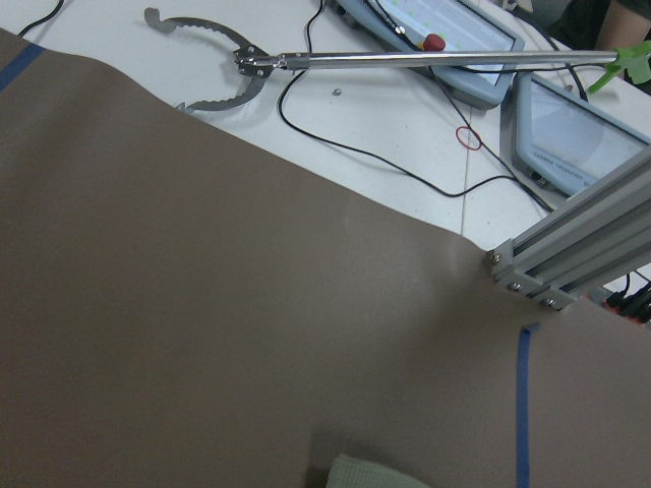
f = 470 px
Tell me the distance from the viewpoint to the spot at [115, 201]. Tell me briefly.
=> It's about 287 mm away.
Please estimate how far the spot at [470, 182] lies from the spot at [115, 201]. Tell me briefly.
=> roughly 442 mm
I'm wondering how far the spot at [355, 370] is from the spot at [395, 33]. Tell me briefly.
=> Roughly 507 mm.
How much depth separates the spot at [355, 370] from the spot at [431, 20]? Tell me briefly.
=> Close to 411 mm.
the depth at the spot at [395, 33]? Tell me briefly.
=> Around 637 mm.
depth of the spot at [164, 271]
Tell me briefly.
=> About 277 mm.
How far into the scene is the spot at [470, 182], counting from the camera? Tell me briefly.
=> It's about 597 mm away.
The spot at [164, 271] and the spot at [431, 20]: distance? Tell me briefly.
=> Best guess: 608 mm.
